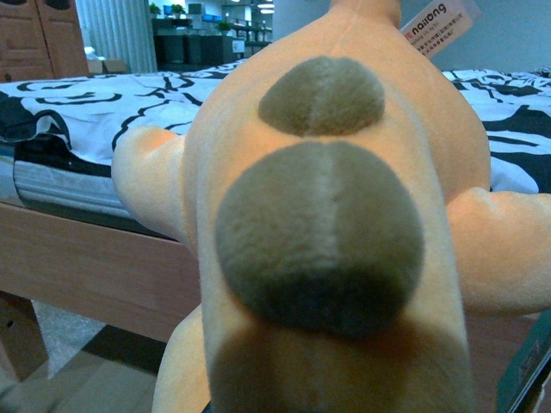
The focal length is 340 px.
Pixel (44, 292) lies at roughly 48.0 cm from the camera.
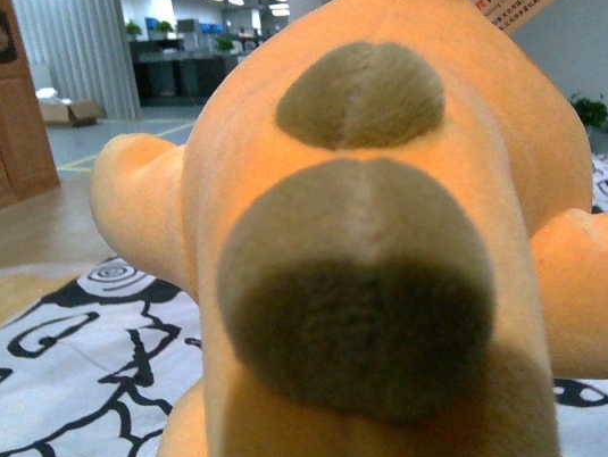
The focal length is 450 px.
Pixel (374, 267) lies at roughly 9.3 cm from the camera.
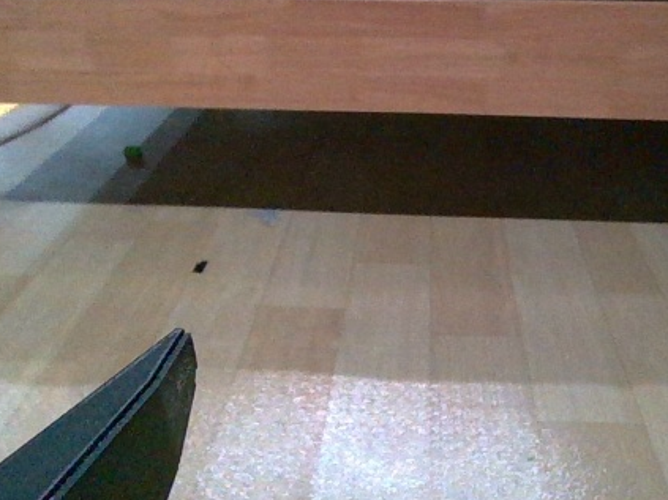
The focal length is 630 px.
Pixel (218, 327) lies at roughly 96.2 cm from the camera.
